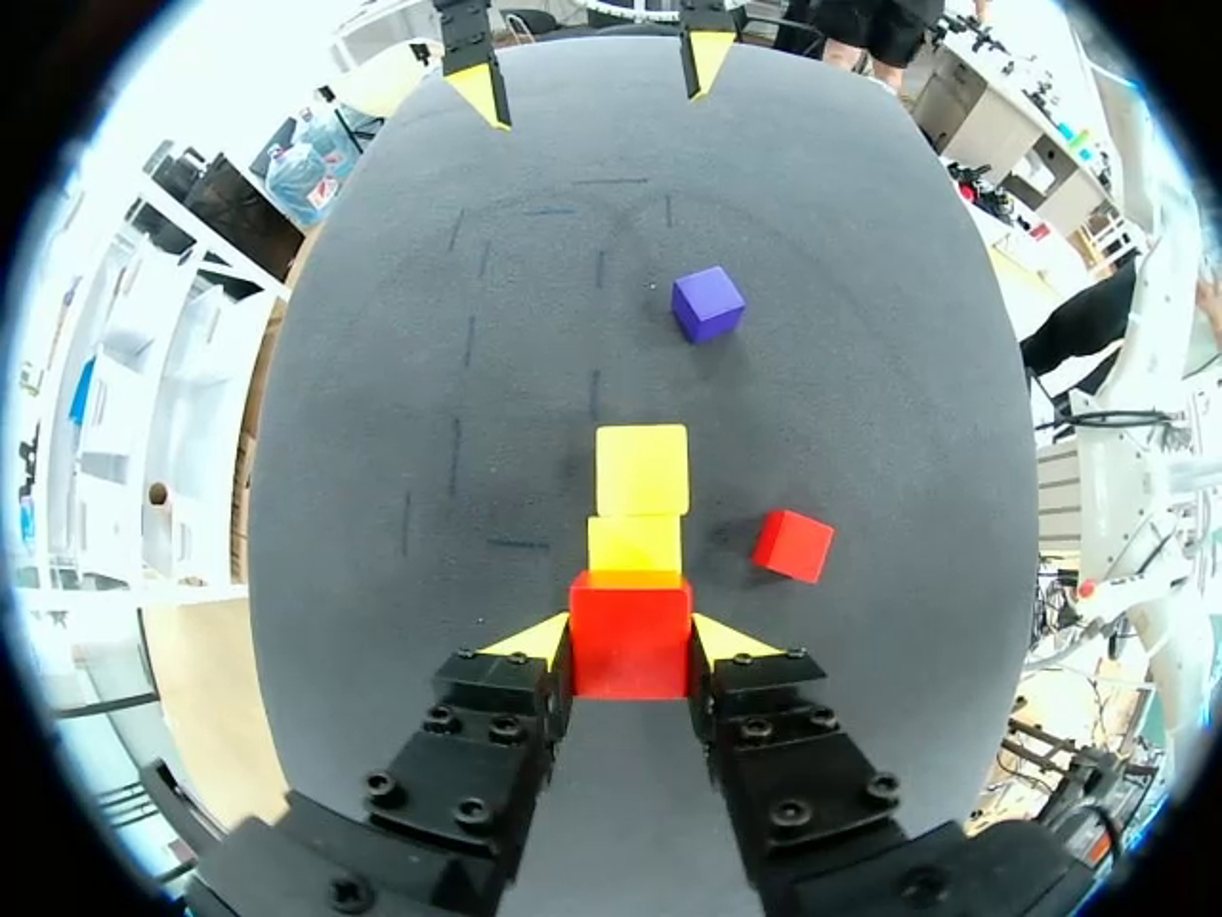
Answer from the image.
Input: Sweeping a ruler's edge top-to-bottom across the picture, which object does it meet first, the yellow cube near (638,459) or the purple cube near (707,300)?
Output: the purple cube
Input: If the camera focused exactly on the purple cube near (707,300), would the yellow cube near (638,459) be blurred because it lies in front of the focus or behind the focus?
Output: in front of the focus
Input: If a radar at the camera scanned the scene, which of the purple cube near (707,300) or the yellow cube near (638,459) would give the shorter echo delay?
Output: the yellow cube
